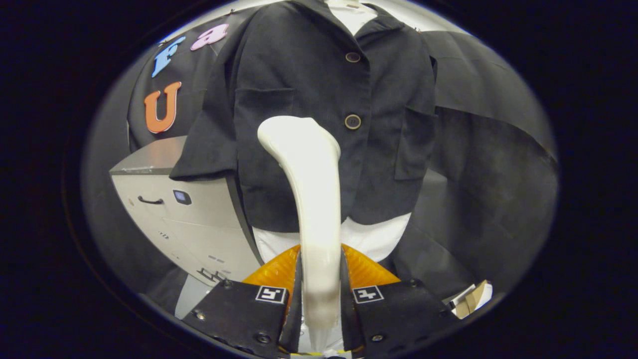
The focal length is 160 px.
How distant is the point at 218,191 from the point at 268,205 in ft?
0.358

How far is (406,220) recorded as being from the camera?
30.1 centimetres

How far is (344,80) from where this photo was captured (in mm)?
177

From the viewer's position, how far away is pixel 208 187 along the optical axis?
22.6cm

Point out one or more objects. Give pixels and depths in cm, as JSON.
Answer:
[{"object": "garment steamer", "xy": [309, 199], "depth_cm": 12.1}, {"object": "black jacket", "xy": [319, 109], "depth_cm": 18.9}, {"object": "grey cabinet", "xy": [194, 214], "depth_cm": 25.2}, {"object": "white shirt", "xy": [371, 239], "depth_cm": 29.3}]

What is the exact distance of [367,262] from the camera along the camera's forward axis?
0.333 ft

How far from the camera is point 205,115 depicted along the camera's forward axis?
21.6 cm

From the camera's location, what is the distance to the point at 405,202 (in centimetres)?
27.8

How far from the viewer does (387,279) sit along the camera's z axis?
0.075m

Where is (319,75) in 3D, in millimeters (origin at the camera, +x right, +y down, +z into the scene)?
(-5, -163, 167)

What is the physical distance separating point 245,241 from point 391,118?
1.379 feet

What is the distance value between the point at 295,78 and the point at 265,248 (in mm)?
313

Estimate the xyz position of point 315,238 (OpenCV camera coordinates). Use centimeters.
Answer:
(-0.6, 4.9, 11.4)

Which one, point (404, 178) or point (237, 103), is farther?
point (404, 178)

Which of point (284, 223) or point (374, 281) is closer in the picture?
point (374, 281)

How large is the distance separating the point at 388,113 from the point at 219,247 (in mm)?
509

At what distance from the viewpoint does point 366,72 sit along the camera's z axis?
0.174 m

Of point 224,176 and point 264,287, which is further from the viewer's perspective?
point 224,176
